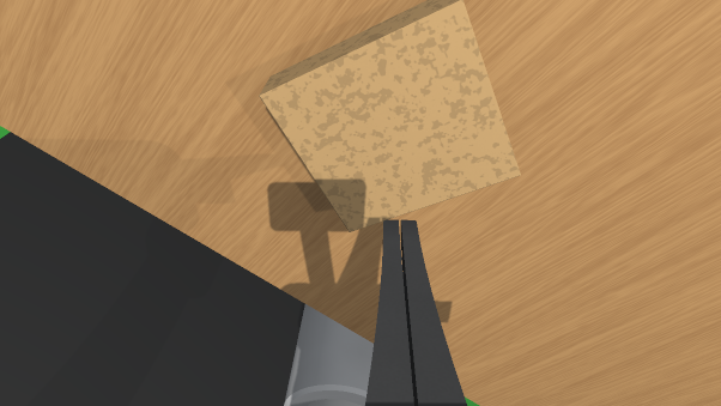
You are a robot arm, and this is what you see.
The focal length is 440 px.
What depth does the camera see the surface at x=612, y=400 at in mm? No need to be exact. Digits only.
360

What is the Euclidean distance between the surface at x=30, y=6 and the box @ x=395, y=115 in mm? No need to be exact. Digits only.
169

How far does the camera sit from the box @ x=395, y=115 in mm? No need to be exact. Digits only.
191

